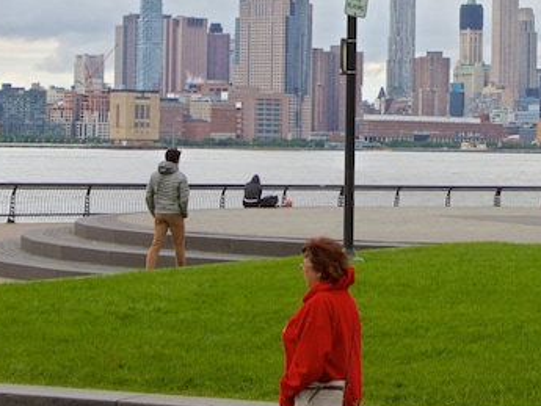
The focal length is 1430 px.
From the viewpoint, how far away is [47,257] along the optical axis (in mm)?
20935

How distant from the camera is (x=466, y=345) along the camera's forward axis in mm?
10386

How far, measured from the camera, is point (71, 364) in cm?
1050

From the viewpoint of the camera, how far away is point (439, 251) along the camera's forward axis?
1556 centimetres

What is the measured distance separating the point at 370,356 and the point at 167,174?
7679 millimetres

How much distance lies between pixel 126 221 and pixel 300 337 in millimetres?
16942

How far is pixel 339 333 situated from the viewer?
7.23 meters

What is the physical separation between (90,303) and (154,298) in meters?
0.57

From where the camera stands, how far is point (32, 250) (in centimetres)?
2160

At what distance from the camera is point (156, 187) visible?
1751 cm

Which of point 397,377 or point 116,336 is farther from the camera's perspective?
point 116,336

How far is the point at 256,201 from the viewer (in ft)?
116

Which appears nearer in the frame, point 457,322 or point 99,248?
point 457,322

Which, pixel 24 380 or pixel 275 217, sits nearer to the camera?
pixel 24 380

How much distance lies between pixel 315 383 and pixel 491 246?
9.20m

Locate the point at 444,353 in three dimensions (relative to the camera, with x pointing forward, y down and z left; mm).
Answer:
(10247, 1081, -1250)

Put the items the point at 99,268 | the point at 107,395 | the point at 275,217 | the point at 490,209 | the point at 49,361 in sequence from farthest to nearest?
the point at 490,209
the point at 275,217
the point at 99,268
the point at 49,361
the point at 107,395

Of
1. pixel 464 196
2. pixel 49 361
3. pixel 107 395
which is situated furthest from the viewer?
pixel 464 196

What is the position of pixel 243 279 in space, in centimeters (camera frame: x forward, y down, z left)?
(1361, 72, 25)

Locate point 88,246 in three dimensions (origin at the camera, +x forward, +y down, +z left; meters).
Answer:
(20.65, 0.62, 2.57)

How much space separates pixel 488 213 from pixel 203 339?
1866 cm

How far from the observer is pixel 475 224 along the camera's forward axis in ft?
79.0

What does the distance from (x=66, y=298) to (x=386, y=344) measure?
12.2ft
